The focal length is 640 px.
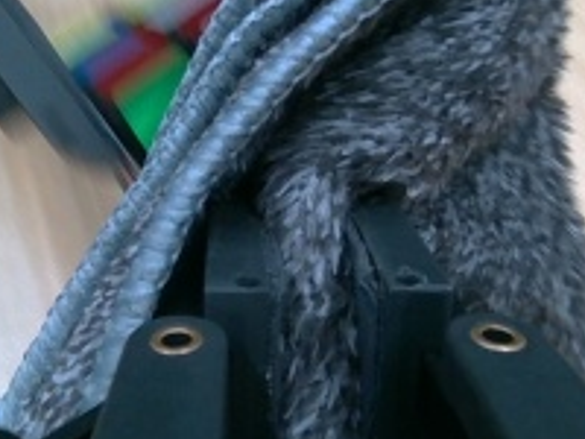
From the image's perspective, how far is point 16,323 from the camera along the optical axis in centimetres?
19.2

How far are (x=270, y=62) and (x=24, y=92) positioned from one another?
0.146 feet

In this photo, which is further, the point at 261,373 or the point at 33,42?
the point at 33,42

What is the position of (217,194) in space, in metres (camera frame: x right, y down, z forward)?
(-0.011, -0.004, 0.091)

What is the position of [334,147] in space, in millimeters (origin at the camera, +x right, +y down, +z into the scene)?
(6, -10, 92)

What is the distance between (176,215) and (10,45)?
0.045 m

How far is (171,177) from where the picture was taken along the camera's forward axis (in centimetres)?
9.0

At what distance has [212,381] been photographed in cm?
6.3

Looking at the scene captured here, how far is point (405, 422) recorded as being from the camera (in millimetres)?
80

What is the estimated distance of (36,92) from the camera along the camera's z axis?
10.4 cm

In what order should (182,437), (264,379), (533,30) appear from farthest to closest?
1. (533,30)
2. (264,379)
3. (182,437)

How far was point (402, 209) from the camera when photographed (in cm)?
9.3

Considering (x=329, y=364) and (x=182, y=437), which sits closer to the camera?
(x=182, y=437)

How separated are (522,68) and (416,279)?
1.64 inches

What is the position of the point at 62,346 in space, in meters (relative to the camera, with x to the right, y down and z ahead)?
(-0.033, 0.018, 0.089)

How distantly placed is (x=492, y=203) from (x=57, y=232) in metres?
0.152

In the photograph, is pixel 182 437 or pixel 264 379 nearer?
pixel 182 437

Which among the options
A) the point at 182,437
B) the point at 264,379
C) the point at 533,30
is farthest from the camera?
the point at 533,30

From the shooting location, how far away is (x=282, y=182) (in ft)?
0.299

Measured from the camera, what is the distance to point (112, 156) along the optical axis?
0.100 m

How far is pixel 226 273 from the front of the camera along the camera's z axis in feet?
0.253

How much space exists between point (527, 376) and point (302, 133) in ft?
0.147
